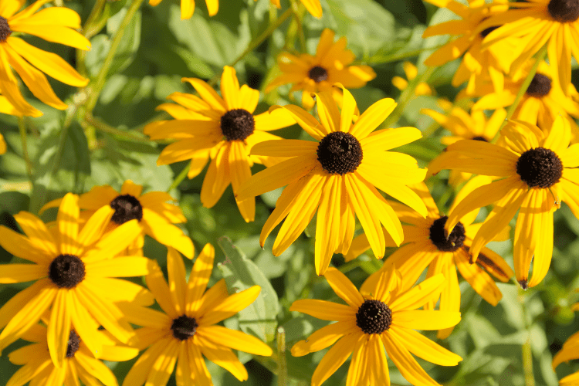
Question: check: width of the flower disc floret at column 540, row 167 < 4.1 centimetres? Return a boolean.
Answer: true

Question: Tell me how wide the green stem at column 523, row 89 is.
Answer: 0.3 centimetres

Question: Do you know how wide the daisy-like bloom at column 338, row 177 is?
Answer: 6.9 centimetres

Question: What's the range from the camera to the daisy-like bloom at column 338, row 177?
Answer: 23.2 centimetres

